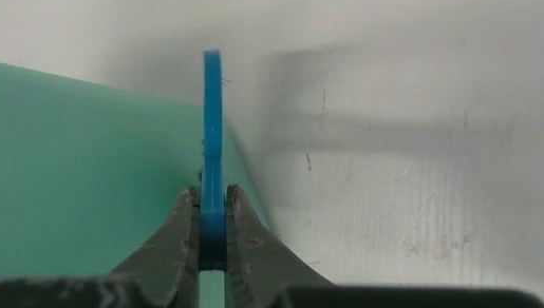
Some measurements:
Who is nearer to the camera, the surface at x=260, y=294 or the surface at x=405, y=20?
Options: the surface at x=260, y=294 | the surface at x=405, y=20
the surface at x=260, y=294
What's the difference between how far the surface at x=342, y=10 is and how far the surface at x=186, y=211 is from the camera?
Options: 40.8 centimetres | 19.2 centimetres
19.2 centimetres
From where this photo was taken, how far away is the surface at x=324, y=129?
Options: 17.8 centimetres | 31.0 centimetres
31.0 centimetres
